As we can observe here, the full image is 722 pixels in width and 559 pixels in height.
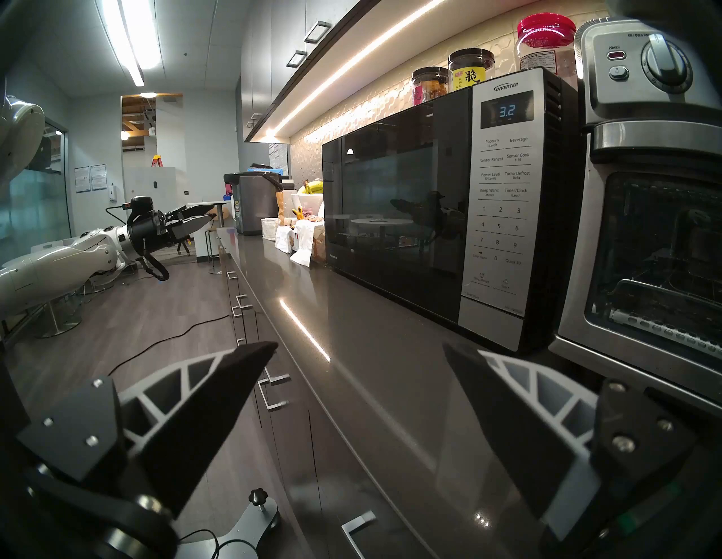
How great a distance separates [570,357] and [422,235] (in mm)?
231

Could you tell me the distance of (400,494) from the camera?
0.495 ft

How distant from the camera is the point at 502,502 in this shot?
0.442ft

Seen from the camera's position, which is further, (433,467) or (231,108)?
(231,108)

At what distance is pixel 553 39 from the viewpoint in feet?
1.243

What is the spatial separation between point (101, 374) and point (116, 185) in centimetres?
382.7

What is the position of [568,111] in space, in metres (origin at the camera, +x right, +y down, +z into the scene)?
(0.206, -0.158, 0.226)

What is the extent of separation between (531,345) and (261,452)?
1186mm

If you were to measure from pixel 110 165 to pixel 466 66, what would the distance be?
17.972 ft

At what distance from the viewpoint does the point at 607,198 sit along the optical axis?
192mm

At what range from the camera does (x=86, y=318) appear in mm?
2405

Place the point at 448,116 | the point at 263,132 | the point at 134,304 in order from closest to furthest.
1. the point at 448,116
2. the point at 263,132
3. the point at 134,304

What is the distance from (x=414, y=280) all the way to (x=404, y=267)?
3.0 centimetres

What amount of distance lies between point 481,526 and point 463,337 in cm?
24.3

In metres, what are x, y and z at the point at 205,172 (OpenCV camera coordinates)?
(-2.749, -1.837, 4.710)

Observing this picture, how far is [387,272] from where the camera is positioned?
1.551 feet

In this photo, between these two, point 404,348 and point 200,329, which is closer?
point 404,348

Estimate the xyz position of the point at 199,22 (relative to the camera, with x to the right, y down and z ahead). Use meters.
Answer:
(-1.716, -2.730, 2.338)

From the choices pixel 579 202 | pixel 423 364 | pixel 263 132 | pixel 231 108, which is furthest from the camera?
pixel 231 108

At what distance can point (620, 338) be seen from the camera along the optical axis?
18.8 cm

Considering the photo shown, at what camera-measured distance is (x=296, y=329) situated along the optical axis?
0.380 meters

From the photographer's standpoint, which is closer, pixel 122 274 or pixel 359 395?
pixel 359 395

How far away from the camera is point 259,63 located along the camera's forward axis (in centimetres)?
124.4
